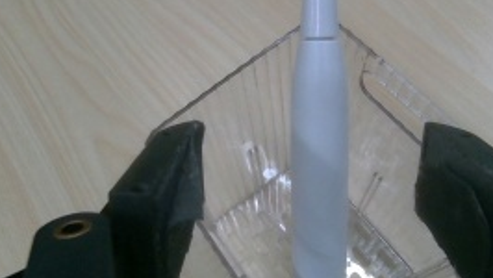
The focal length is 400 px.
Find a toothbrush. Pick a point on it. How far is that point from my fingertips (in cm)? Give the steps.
Where the fingertips would meet: at (305, 145), depth ≈ 11.2 cm
Toothbrush: at (319, 99), depth ≈ 15.1 cm
Ahead = object depth - fingertip depth = 15.1 - 11.2 = 3.9 cm
Right of the fingertips ≈ 0.8 cm
Down from the fingertips ≈ -1.5 cm
Total distance = √(ahead² + right² + down²) = √(3.9² + 0.8² + (-1.5)²) = 4.3 cm
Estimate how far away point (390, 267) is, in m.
0.225
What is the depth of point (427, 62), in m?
0.300
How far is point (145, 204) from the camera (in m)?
0.068
